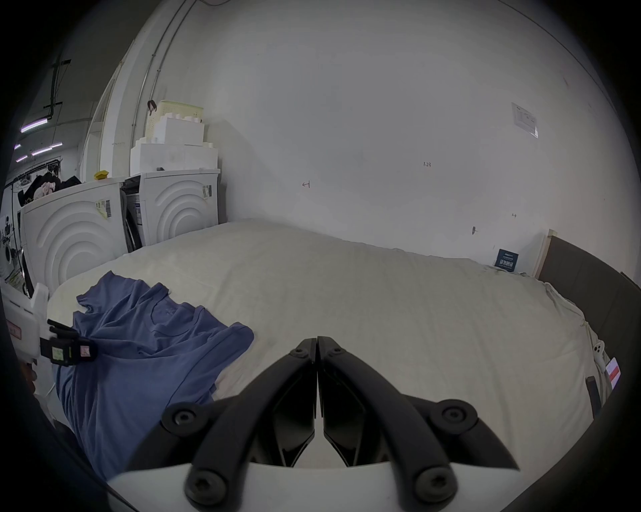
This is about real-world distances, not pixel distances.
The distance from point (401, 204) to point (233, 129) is one hundred twenty centimetres.
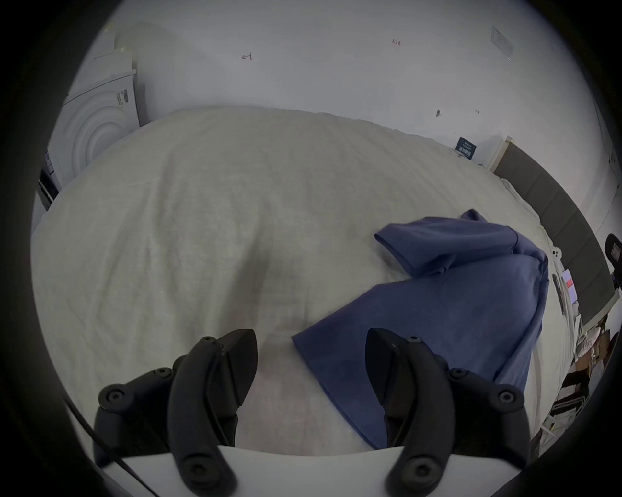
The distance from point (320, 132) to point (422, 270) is thirty-five centimetres.
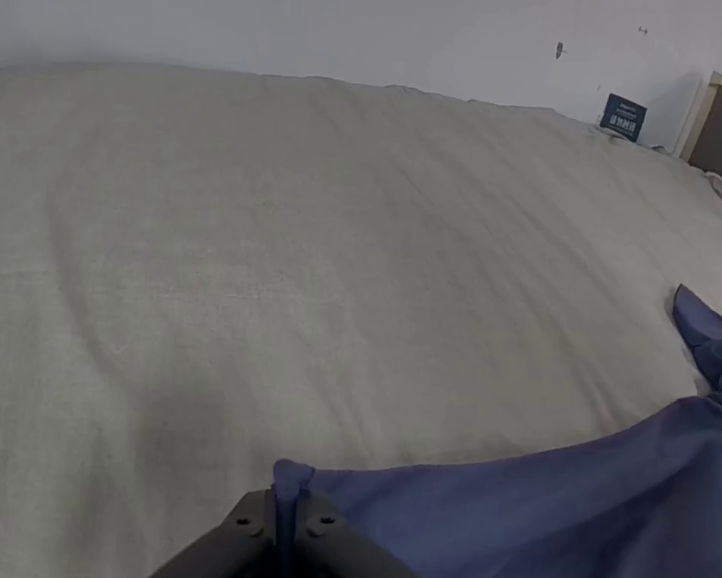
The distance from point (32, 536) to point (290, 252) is twenty-six centimetres.
